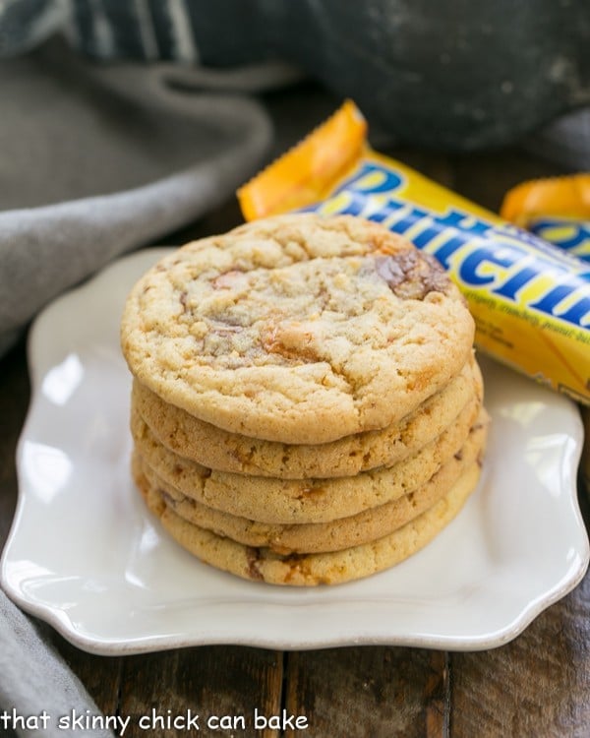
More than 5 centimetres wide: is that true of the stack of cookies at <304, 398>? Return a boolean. True
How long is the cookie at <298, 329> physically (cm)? Around 8.4 centimetres
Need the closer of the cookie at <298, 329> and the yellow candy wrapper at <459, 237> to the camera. The cookie
